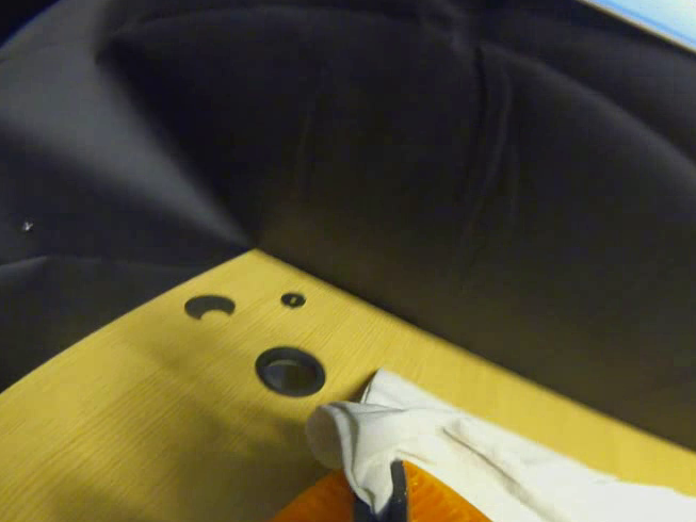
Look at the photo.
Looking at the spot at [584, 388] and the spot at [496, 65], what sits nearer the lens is the spot at [496, 65].
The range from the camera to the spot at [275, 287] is 33.2cm.
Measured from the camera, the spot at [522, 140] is 16.5cm away.
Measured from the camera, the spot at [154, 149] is 28.2cm away.
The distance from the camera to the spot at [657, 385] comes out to 19.7cm.
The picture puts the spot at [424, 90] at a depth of 17.3cm.
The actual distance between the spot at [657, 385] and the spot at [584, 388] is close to 7.8cm.
